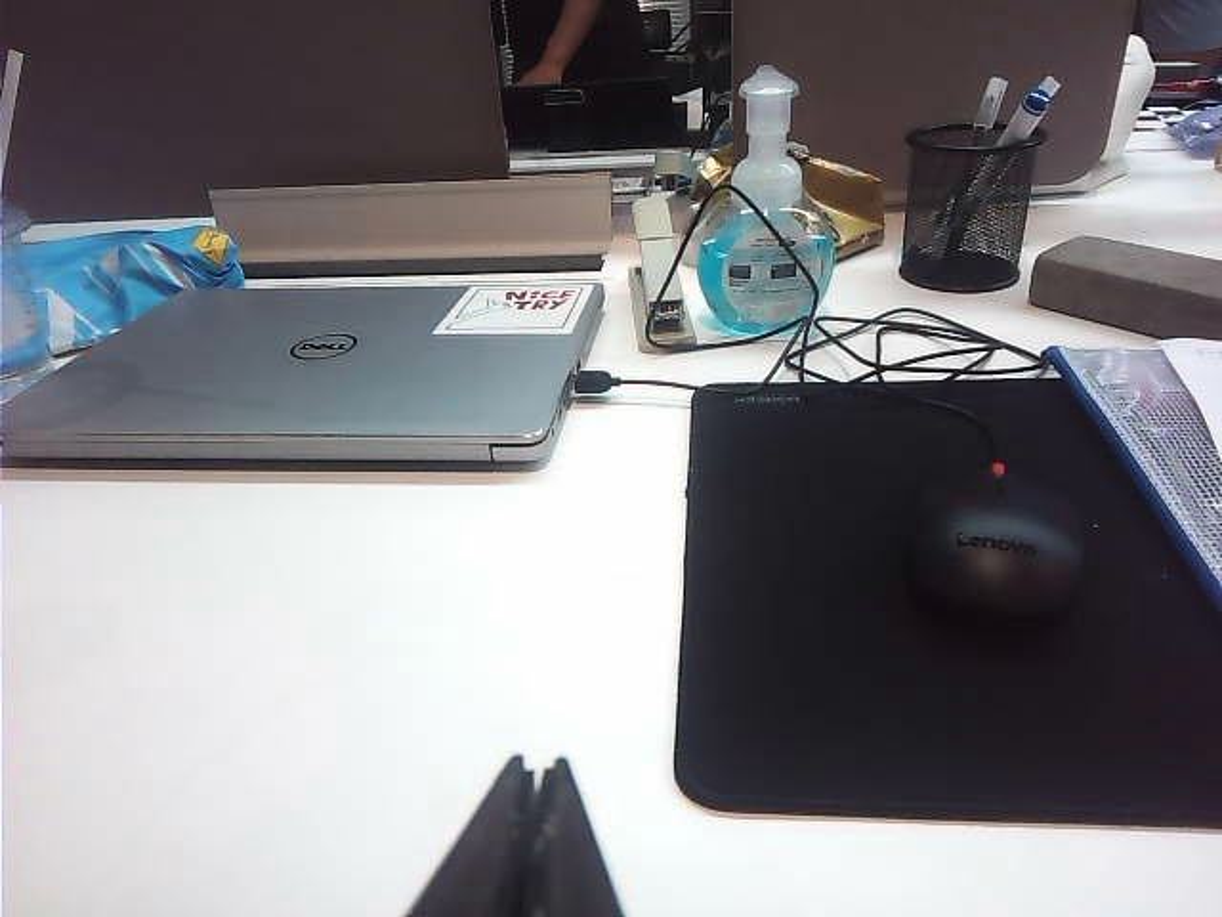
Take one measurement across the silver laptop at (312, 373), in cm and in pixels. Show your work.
Physical span ≈ 31.6 cm
Opposite edges: (54, 373), (571, 373)
Apparent span = 571 - 54 = 517 px
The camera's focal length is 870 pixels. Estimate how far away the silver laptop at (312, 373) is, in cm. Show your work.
Depth = focal length × physical span / apparent span = 870 × 31.6 / 517 = 53.2 cm
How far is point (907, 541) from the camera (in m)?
0.341
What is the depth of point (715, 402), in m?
0.478
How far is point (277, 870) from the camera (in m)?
0.251
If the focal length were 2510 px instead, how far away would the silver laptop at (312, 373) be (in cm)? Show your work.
Depth = focal length × physical span / apparent span = 2510 × 31.6 / 517 = 153.4 cm
